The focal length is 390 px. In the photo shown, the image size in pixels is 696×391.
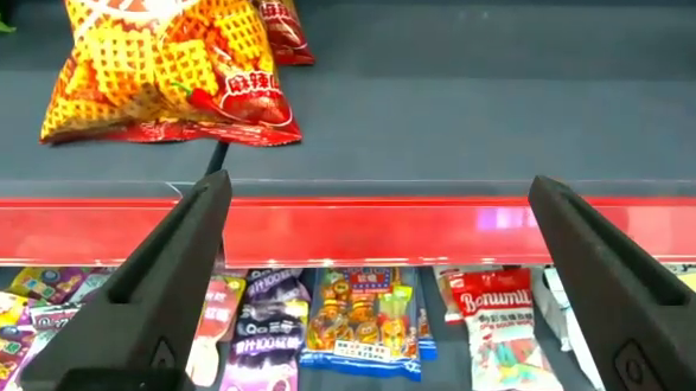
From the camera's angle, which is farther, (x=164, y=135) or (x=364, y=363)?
(x=364, y=363)

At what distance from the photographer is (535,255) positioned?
0.21 meters

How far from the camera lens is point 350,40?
0.34 m

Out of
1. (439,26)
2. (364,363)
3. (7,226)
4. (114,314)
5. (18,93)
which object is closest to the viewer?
(114,314)

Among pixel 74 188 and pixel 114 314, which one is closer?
pixel 114 314

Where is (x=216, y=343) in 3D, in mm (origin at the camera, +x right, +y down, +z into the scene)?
(-181, 203, 529)

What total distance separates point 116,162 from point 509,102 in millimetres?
253

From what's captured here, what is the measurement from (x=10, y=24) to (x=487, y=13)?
436 mm

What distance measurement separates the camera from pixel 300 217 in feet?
0.67

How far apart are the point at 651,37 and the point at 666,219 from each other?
0.25 m

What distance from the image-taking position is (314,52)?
1.060 ft

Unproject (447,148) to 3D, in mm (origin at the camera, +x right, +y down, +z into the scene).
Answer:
(61, -28, 235)

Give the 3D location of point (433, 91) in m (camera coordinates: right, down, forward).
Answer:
(0.062, -0.075, 0.282)

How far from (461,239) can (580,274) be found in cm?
11.2

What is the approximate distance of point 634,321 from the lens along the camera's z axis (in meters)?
0.08

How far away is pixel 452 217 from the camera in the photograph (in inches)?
8.17

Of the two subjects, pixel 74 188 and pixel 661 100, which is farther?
pixel 661 100

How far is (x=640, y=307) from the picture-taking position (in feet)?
0.25

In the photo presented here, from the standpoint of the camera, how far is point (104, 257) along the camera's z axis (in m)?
0.21

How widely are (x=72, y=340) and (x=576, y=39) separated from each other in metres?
0.42

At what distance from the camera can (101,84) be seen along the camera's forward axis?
0.647 ft

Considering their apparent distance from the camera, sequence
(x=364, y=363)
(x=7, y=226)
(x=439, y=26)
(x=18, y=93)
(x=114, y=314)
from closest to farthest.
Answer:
(x=114, y=314) < (x=7, y=226) < (x=18, y=93) < (x=439, y=26) < (x=364, y=363)
